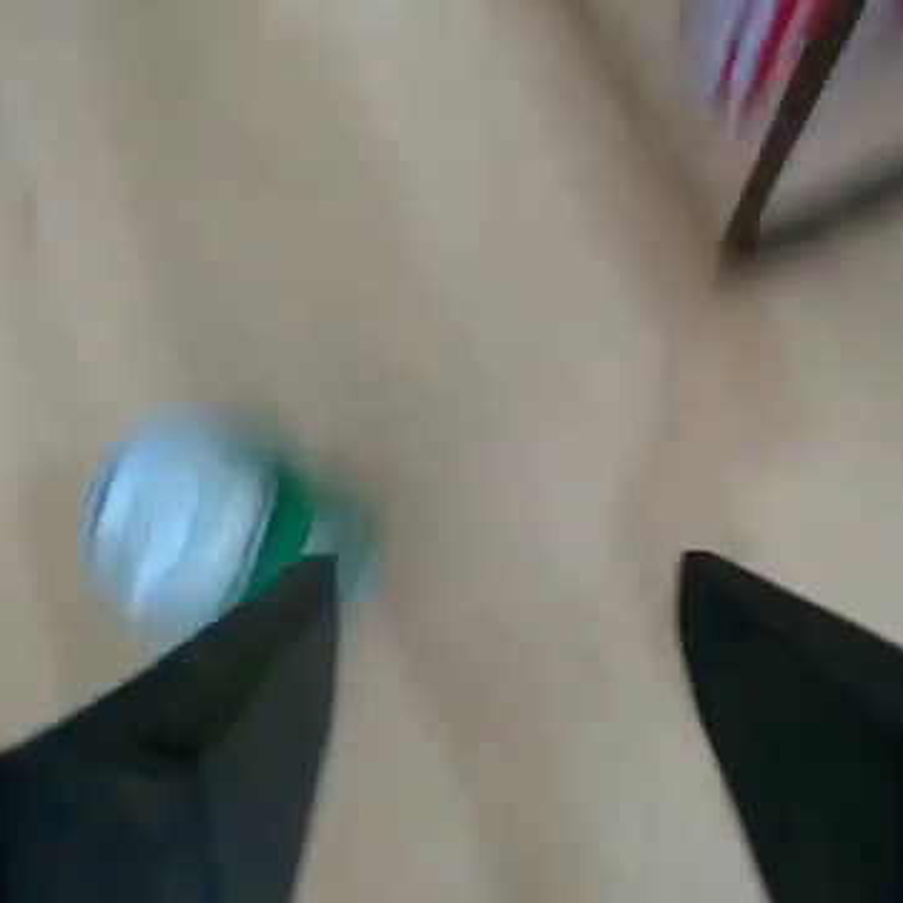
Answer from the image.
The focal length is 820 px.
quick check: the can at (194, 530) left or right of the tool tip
Left.
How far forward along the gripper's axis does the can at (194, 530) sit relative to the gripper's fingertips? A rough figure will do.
~4in.
